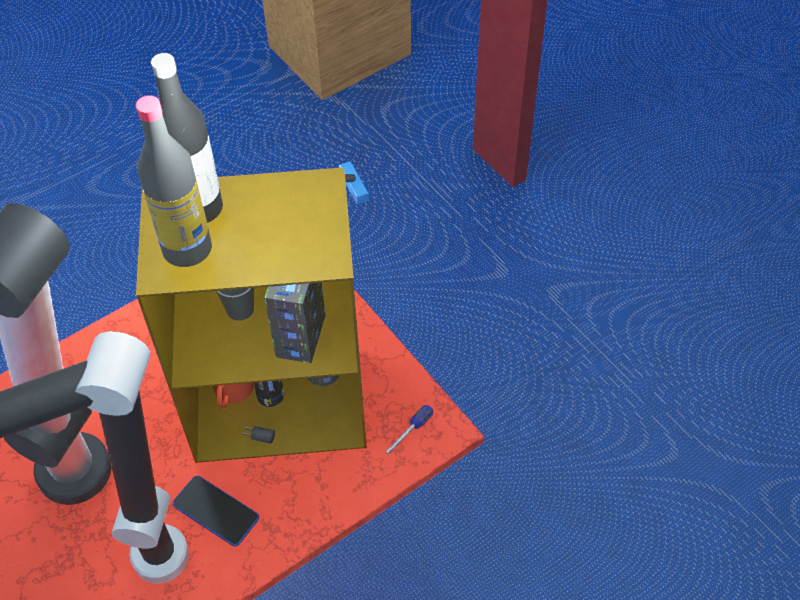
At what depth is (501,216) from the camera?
3.56 metres

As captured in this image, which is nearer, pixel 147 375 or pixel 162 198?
pixel 162 198

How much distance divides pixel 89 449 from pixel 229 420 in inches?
10.27

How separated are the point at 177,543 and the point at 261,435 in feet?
0.83

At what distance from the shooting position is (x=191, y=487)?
6.722 ft

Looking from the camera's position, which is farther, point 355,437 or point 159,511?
point 355,437

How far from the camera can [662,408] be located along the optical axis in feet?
10.32

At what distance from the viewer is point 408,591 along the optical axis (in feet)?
9.35

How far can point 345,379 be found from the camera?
218.2cm

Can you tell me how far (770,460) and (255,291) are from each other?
1716 millimetres

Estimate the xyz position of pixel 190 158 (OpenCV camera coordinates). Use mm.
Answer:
(-290, -196, 1551)

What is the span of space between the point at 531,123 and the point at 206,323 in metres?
1.76

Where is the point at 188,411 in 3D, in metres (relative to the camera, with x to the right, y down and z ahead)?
(-0.382, 0.201, 2.024)

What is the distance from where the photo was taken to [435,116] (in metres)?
3.82

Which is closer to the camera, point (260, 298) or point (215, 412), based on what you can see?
point (260, 298)

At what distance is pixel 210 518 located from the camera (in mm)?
2013

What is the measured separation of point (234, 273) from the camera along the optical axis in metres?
1.67
